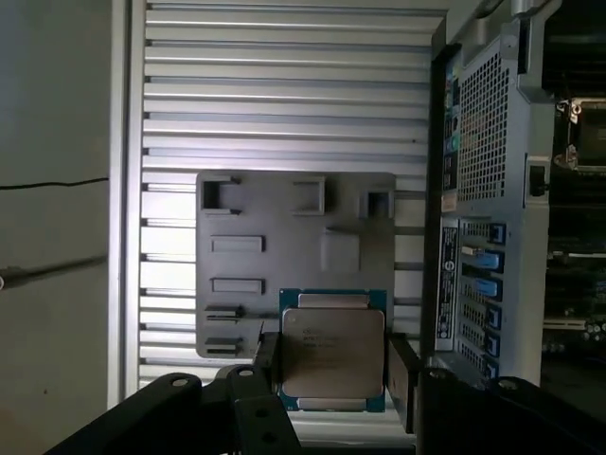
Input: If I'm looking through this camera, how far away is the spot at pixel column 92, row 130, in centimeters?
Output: 126
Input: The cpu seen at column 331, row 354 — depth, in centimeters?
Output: 16
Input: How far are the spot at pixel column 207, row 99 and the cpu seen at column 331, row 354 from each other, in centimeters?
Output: 34
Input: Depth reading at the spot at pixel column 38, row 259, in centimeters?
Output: 128
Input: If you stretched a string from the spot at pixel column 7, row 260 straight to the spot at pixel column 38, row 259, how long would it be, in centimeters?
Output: 11
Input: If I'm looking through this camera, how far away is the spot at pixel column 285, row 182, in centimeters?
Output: 41
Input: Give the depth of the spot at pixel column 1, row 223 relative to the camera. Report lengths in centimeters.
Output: 128
